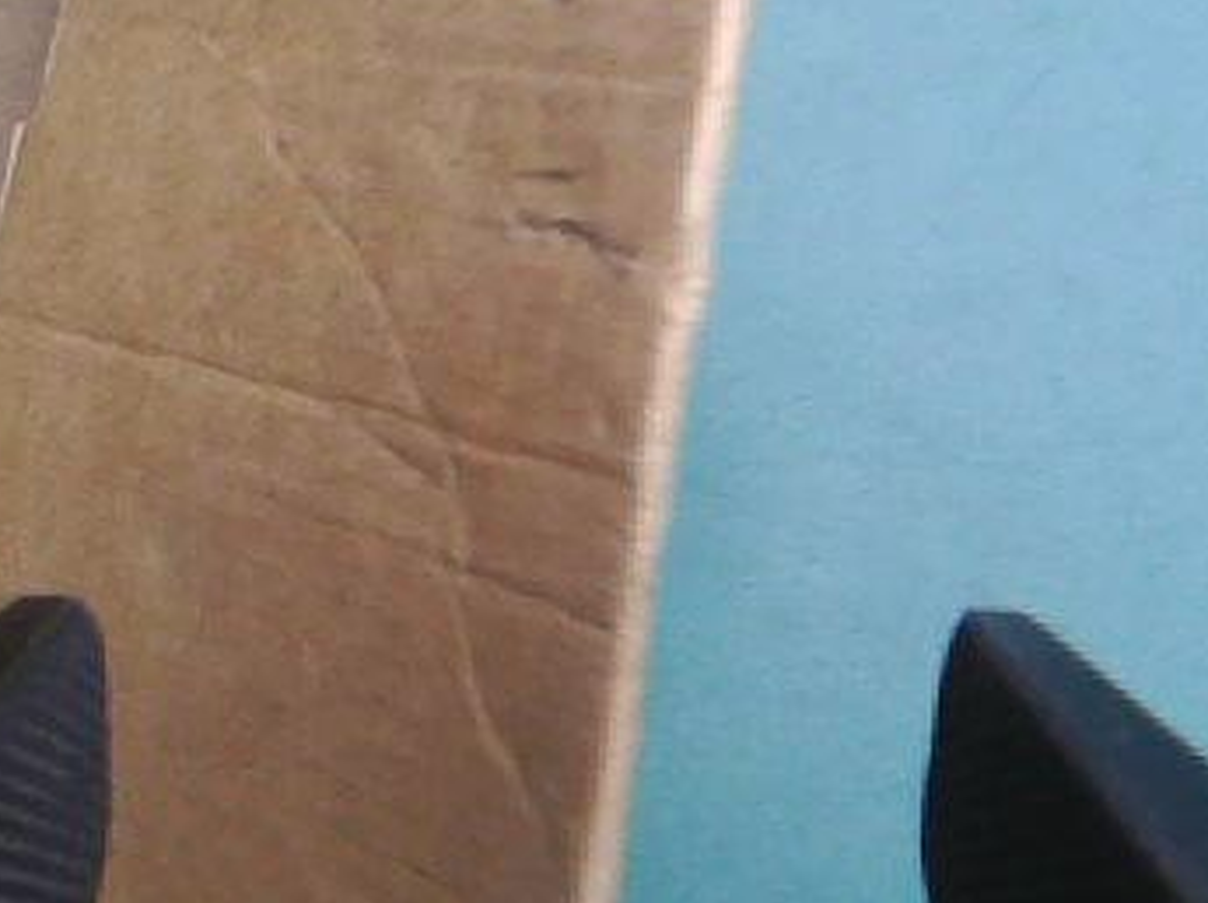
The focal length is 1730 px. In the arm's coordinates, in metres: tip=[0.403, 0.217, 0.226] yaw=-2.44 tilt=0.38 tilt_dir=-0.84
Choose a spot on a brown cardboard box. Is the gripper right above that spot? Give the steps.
Brown cardboard box: at (337, 302)
Where the gripper would land: (517, 634)
Offset right in the image ≈ -0.019 m
Offset up in the image ≈ 0.030 m
Image right, in the arm's axes = (cos(yaw), sin(yaw)) = (cos(-2.44), sin(-2.44)) = (-0.764, -0.645)
Image up, in the arm's axes = (-sin(yaw), cos(yaw)) = (0.645, -0.764)
Move = offset right · image right + offset up · image up = -0.019 · (-0.764, -0.645) + 0.030 · (0.645, -0.764) = (0.034, -0.011) m
Goal = tip + move = (0.403, 0.217) + (0.034, -0.011) = (0.437, 0.206) m
Distance to move = √(0.034² + (-0.011)²) = 0.036 m
Lined up (within 0.02 m)? 0.036 ≥ 0.02, so no
